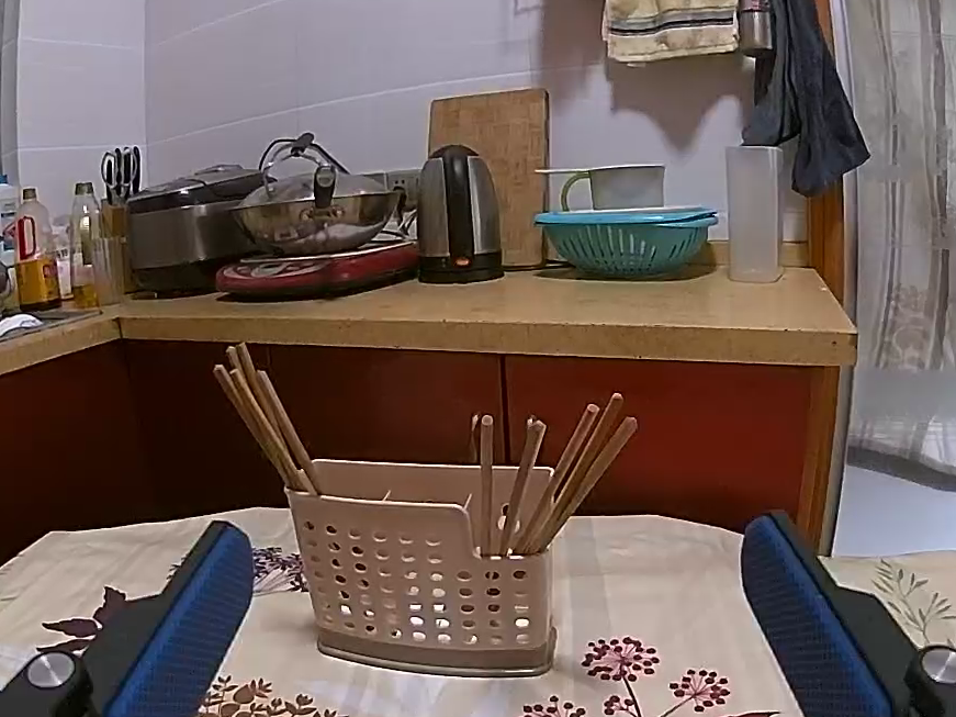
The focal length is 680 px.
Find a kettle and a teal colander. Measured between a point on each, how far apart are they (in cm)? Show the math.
Kettle: at (459, 212), depth ≈ 109.3 cm
Teal colander: at (627, 242), depth ≈ 101.7 cm
Difference in the image plane ≈ 26.9 cm
Depth difference = 109.3 - 101.7 = 7.6 cm
Distance = √(difference in the image plane² + depth difference²) = √(26.9² + 7.6²) = 28.0 cm
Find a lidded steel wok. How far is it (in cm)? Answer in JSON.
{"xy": [319, 217], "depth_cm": 108.8}
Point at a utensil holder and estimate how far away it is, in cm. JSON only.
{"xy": [424, 574], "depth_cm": 44.2}
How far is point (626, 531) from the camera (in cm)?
68.0
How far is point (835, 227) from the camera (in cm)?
109.8
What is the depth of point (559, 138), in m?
1.288
